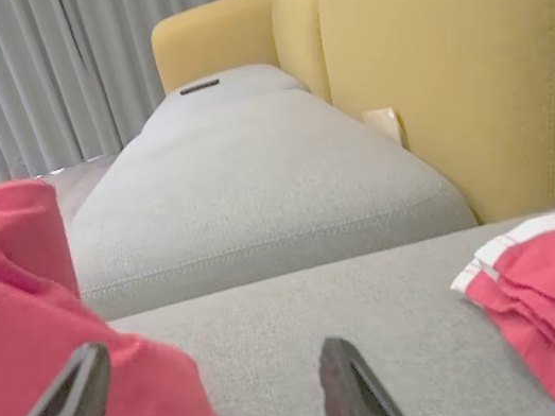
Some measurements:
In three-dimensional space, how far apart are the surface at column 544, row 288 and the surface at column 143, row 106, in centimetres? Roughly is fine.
368 cm.
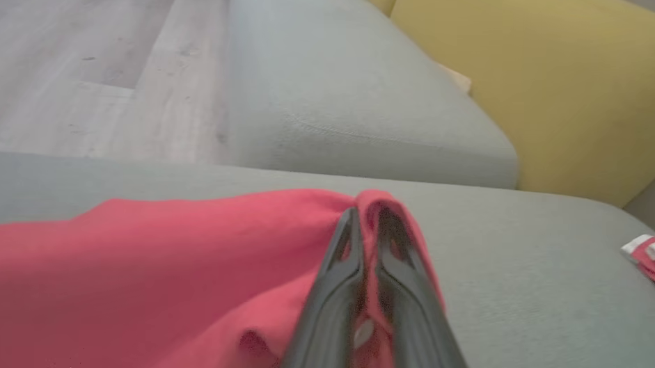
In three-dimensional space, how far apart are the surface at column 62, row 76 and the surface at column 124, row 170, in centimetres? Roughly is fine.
93 cm.
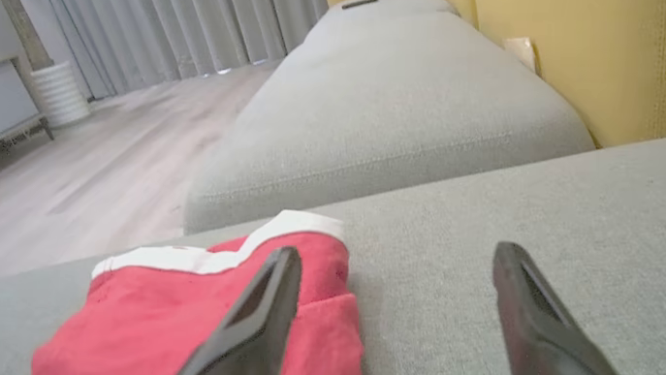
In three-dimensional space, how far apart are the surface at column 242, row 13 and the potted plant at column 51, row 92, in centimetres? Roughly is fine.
138 cm.
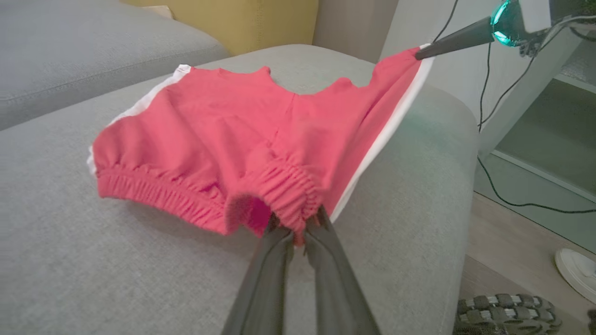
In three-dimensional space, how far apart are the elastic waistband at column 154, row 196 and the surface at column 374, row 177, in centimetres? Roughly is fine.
20 cm.
